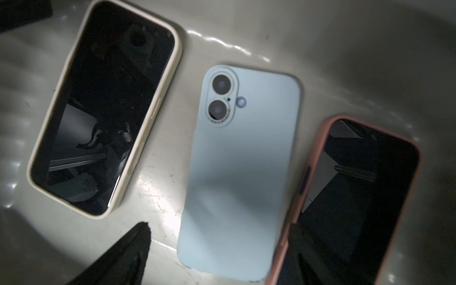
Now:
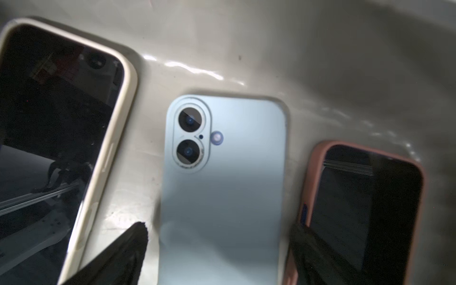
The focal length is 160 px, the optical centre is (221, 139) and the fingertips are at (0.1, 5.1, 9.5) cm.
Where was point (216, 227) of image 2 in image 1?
[233, 174]
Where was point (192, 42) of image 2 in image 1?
[230, 21]
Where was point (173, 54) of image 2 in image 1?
[213, 31]
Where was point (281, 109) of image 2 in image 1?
[297, 83]
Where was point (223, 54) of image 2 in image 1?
[254, 33]
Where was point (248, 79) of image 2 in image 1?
[272, 56]
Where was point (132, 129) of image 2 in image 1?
[173, 91]
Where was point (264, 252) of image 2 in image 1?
[270, 205]
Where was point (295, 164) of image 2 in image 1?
[304, 133]
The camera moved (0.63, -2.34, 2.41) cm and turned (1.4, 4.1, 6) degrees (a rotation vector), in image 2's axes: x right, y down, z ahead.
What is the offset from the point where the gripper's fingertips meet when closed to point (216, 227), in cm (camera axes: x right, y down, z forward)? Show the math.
In image 1: (233, 174)
Lens distortion: small
Without the rotation = (233, 174) rotated by (-1.4, -4.1, -6) degrees = (225, 177)
Disparity in y = 177 - 227 = -50 px
Pixels from centre = 177 - 139 = 38 px
Depth = (focal length * move down - pixels from centre * move ahead) / disparity = (160 * (-2.34) - 38 * 2.41) / (-50) = (-374.4 - 91.58) / (-50) = -465.98 / (-50) = 9.3 cm
Right of the camera ≈ -0.3 cm
Down from the camera ≈ 4.8 cm
From the fingertips = (right, down, depth) - fingertips = (-0.3, 4.8, 9.3) - (0.1, 5.1, 9.5) = (-0.4, -0.3, -0.2) cm
Between the fingers? yes
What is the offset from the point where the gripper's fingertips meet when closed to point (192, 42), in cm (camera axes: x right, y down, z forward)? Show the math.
In image 1: (230, 21)
Lens distortion: small, but non-square pixels can throw off triangulation
Depth by eye ≈ 8.3 cm
Right of the camera ≈ -1.5 cm
Down from the camera ≈ -4.7 cm
From the fingertips = (right, down, depth) - fingertips = (-1.5, -4.7, 8.3) - (0.1, 5.1, 9.5) = (-1.6, -9.8, -1.2) cm
Between the fingers? no
